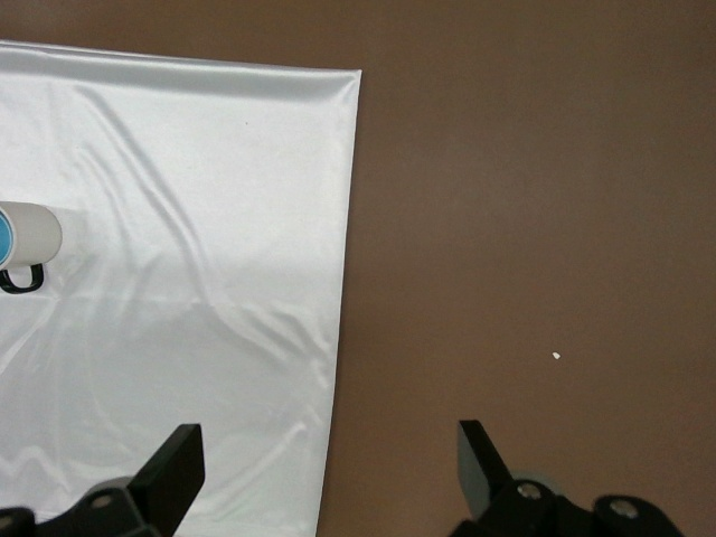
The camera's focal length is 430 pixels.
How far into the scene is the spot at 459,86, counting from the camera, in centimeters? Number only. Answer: 56.3
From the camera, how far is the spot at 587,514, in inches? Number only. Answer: 4.0
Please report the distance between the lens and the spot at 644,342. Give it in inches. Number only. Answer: 23.0
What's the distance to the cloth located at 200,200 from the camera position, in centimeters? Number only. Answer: 60.0
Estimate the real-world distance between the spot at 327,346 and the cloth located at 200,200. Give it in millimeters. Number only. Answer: 269
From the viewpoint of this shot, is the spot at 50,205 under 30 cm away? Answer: No.
